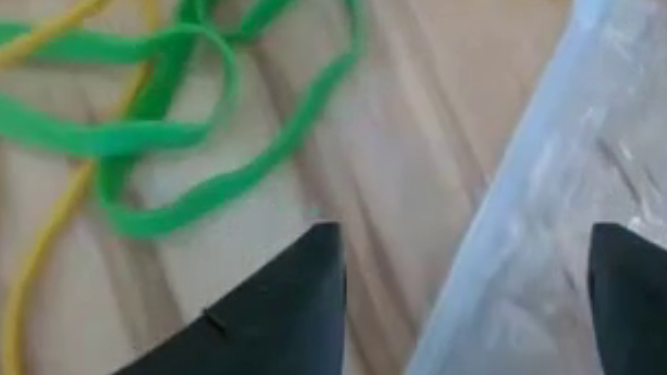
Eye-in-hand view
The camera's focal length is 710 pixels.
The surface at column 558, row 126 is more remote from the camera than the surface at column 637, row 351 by 5 centimetres.
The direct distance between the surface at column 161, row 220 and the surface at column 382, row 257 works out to 4 centimetres.
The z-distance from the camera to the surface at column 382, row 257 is 14 centimetres.
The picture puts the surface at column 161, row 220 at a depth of 13 centimetres.
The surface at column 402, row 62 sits 14 centimetres from the camera.
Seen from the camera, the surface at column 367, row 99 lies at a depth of 14 centimetres.
